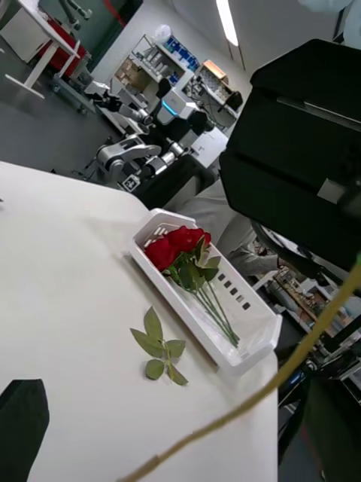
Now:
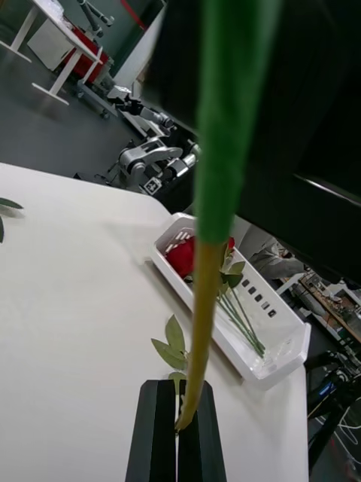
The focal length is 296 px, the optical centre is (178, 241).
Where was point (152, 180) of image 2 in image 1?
[130, 177]
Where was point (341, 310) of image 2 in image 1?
[313, 306]
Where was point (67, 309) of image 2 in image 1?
[48, 300]
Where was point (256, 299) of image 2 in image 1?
[231, 292]
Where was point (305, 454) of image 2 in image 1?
[275, 434]
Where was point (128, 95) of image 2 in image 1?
[106, 91]
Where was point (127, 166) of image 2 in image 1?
[105, 163]
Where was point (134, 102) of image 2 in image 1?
[113, 99]
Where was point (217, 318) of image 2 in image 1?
[194, 310]
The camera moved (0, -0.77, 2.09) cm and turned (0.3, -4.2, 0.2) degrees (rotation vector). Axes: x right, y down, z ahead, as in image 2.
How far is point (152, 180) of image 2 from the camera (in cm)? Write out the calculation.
In image 1: (130, 177)
Lens distortion: small
Corrected for the turn = (130, 177) rotated by (-0.3, 4.2, -0.2) degrees = (152, 179)
Shift in y = 179 - 180 = -1 px, too small to triangulate
Depth: about 193.6 cm
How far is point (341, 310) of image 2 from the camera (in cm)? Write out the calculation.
In image 1: (313, 306)
Lens distortion: small
Corrected for the turn = (313, 306) rotated by (-0.3, 4.2, -0.2) degrees = (341, 310)
Shift in x = 341 - 341 = 0 px, too small to triangulate
Depth: about 282.6 cm
